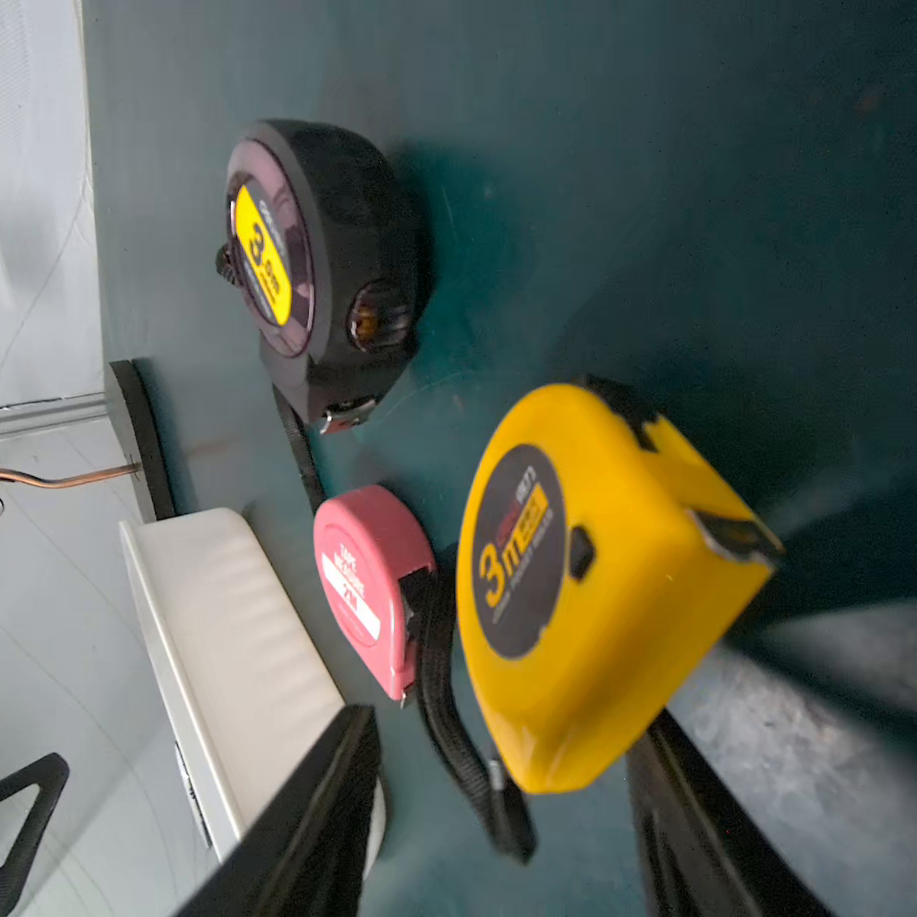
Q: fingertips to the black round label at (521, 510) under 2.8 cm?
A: no
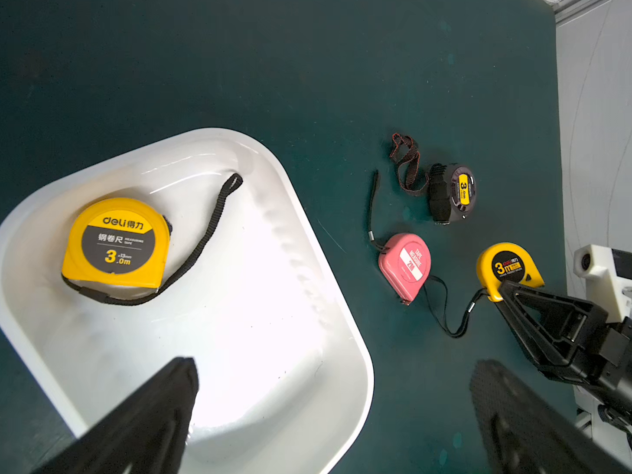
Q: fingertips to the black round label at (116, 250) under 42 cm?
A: yes
